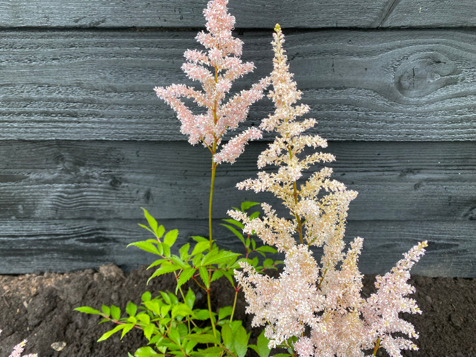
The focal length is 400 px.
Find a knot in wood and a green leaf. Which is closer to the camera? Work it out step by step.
Knot in wood: at (424, 74), depth ≈ 58.7 cm
Green leaf: at (217, 256), depth ≈ 43.8 cm
Comparison: 43.8 < 58.7
Closer to the camera: green leaf
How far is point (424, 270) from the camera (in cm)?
71.6
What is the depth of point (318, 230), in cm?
40.7
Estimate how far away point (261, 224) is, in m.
0.40
